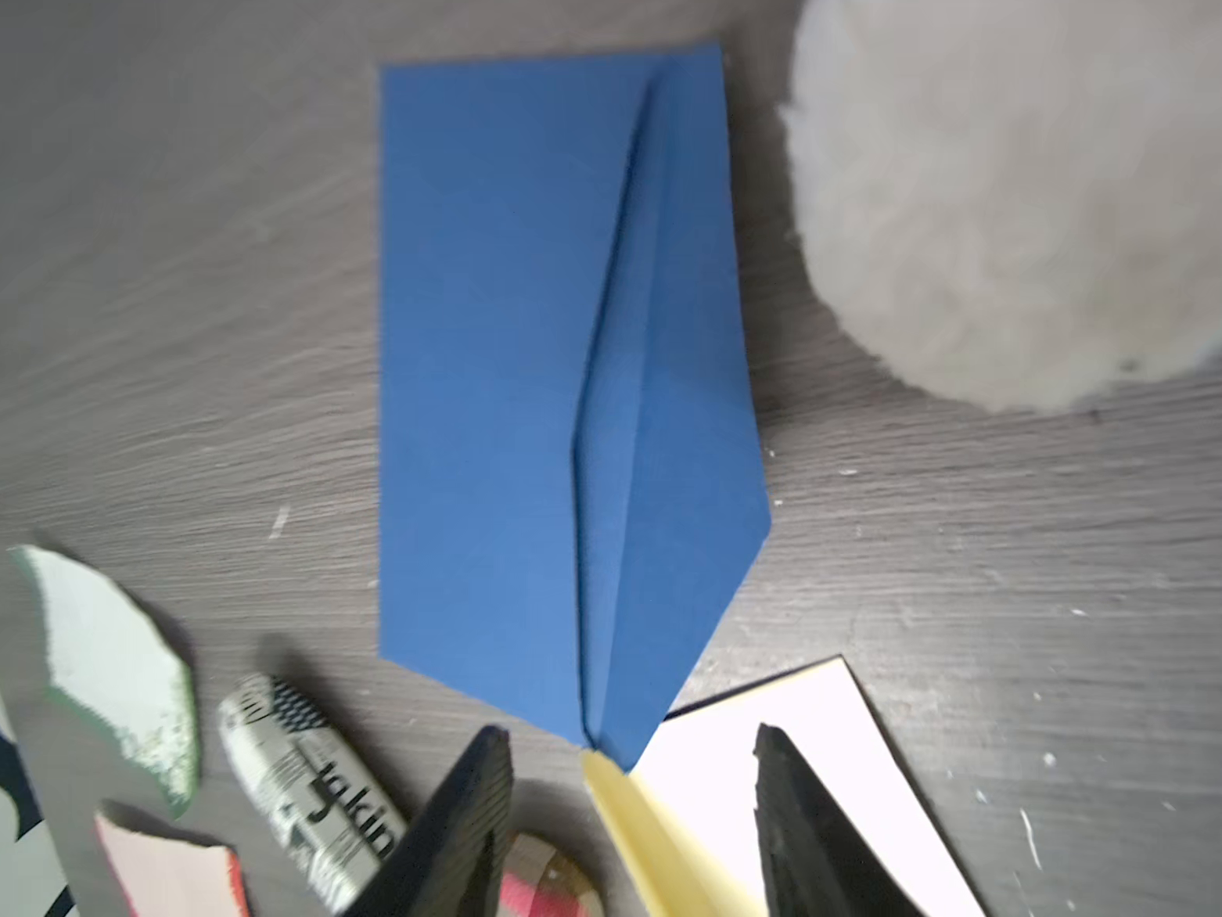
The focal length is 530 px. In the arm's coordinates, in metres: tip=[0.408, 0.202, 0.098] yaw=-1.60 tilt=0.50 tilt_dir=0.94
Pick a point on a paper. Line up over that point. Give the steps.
Paper: pixel (577, 498)
Where the gripper would land: (739, 596)
Gap right in the picture ≈ -0.060 m
Gap up in the picture ≈ 0.018 m
Picture right, in the arm's axes = (cos(yaw), sin(yaw)) = (cos(-1.60), sin(-1.60)) = (-0.029, -1.000)
Picture up, in the arm's axes = (-sin(yaw), cos(yaw)) = (1.000, -0.029)
Move = gap right × picture right + gap up × picture up = -0.060 × (-0.029, -1.000) + 0.018 × (1.000, -0.029) = (0.020, 0.059) m
New position = tip + move = (0.408, 0.202) + (0.020, 0.059) = (0.428, 0.261) m
Distance to move = √(0.020² + 0.059²) = 0.062 m
Lined up to begin with (within 0.02 m)? 0.062 ≥ 0.02, so no
